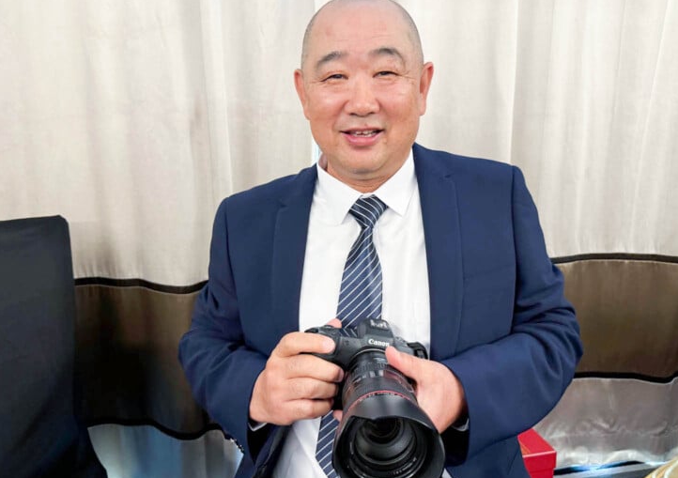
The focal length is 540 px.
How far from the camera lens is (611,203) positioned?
1530 millimetres

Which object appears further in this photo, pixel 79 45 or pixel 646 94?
pixel 646 94

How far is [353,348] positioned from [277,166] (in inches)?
27.9

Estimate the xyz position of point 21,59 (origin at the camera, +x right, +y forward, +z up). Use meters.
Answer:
(-0.72, 1.21, 0.40)

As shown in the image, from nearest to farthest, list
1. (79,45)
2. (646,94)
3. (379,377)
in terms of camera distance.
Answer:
(379,377), (79,45), (646,94)

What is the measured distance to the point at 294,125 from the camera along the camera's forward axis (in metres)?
1.34

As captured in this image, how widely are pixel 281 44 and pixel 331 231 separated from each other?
532 mm

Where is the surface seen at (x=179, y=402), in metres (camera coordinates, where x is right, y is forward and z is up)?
(-0.40, 1.38, -0.42)

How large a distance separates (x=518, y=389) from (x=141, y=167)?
961mm

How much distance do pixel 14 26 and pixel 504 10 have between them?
1.15 metres

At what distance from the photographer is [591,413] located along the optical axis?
5.53 feet

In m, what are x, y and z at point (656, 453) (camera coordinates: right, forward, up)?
(1.02, 1.74, -0.69)

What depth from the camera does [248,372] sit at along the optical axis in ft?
3.05

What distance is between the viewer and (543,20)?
1384 millimetres

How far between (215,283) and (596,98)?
1.12m

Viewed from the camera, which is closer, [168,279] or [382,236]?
[382,236]

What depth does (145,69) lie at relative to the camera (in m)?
1.24

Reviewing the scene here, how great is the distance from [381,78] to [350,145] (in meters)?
0.13

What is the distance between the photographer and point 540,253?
3.30 feet

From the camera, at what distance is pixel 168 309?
1.34 metres

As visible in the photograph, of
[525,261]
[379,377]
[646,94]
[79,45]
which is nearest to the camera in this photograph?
[379,377]

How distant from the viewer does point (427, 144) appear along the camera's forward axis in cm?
142

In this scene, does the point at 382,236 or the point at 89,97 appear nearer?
the point at 382,236
